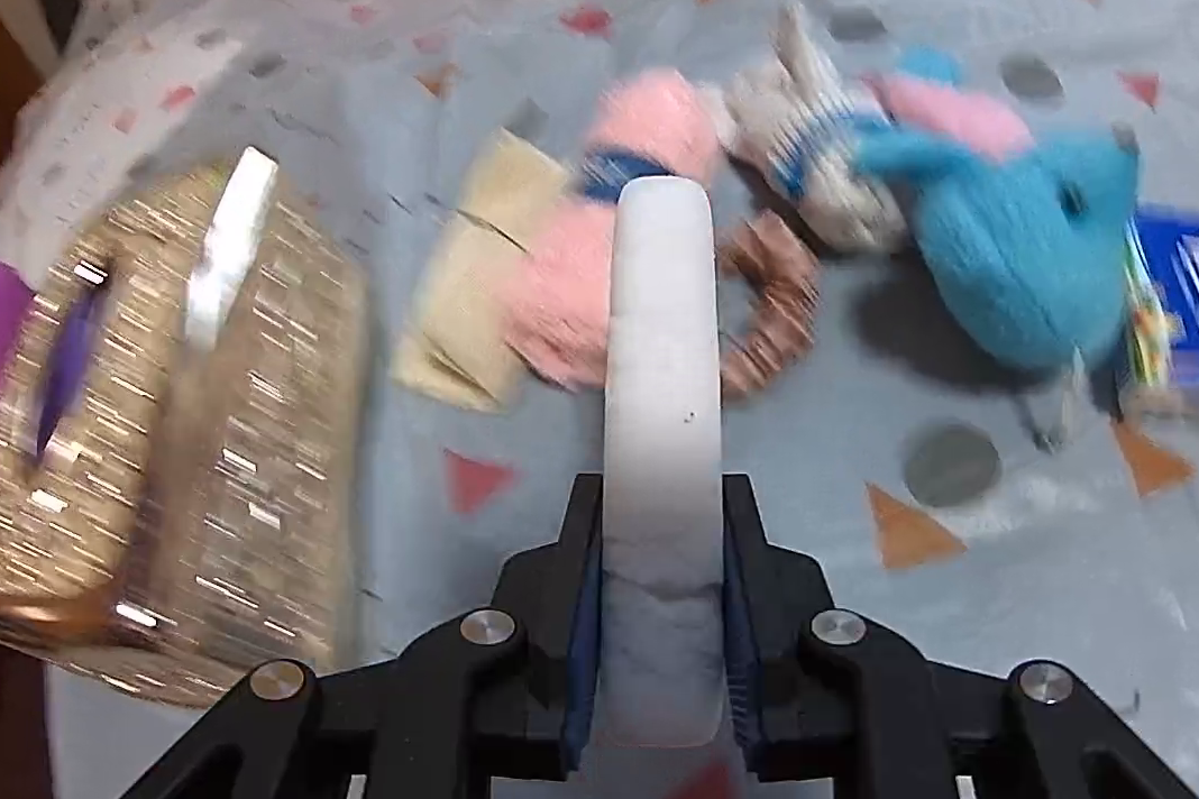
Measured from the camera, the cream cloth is 235 millimetres away.
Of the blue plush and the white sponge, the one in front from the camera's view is the white sponge.
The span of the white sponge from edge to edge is 19 millimetres.
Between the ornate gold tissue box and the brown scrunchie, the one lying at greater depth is the brown scrunchie.
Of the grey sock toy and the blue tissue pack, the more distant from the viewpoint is the grey sock toy.
